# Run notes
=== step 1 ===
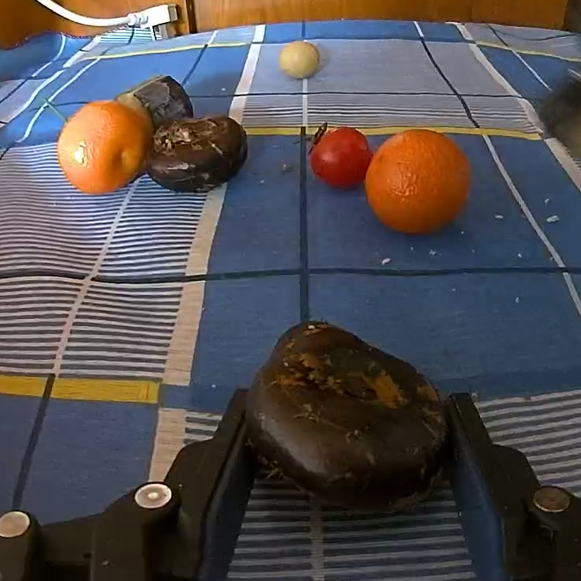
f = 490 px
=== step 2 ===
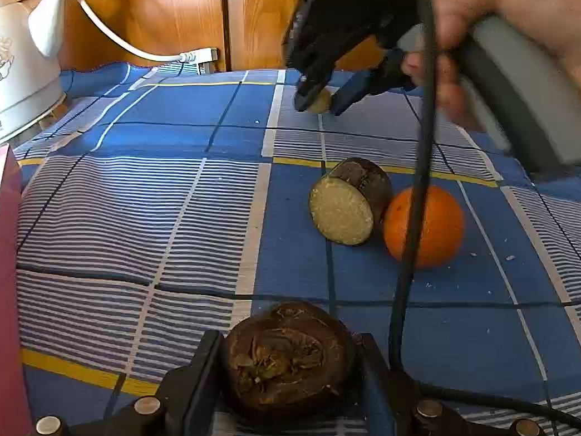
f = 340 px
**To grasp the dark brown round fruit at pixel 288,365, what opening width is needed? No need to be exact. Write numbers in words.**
four centimetres

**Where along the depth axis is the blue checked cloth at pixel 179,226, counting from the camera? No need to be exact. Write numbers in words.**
seventeen centimetres

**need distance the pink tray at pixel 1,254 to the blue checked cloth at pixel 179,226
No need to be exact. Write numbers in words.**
ten centimetres

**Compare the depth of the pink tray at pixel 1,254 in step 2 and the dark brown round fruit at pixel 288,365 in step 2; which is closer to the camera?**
the dark brown round fruit

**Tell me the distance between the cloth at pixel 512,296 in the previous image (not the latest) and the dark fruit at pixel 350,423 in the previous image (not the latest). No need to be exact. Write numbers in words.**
nine centimetres

